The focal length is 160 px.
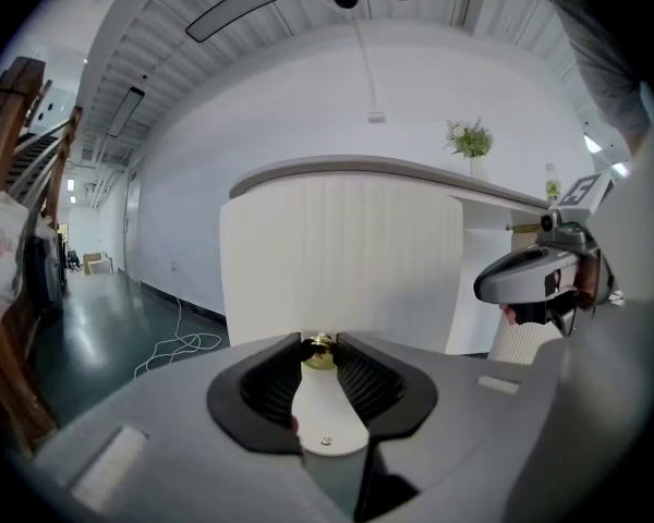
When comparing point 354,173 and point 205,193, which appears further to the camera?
point 205,193

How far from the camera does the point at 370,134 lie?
69.2 centimetres

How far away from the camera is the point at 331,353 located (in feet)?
0.33

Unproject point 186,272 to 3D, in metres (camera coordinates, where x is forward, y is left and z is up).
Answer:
(1.135, 1.190, -0.107)

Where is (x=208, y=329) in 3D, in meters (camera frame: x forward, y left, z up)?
(0.978, 0.844, -0.501)

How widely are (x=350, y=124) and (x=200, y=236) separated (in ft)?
4.16

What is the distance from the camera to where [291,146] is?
80.0 centimetres

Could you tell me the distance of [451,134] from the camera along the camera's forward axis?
1.398 feet

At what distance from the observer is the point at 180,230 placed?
1.12 meters

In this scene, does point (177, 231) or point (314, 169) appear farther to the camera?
point (177, 231)

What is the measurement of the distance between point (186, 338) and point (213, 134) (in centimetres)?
156.6

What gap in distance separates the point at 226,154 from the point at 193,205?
494mm

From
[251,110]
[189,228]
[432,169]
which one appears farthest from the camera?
[189,228]

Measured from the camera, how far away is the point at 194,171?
102.7 centimetres

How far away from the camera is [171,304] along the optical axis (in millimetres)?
1229

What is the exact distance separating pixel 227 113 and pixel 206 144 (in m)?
0.30

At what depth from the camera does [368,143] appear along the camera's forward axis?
0.70 m

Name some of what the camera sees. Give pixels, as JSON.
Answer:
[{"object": "small brass knob", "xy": [319, 353]}]
